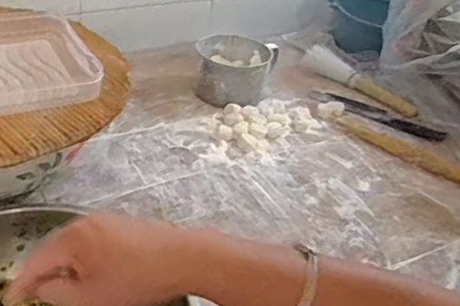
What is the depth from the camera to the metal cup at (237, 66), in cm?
100.9
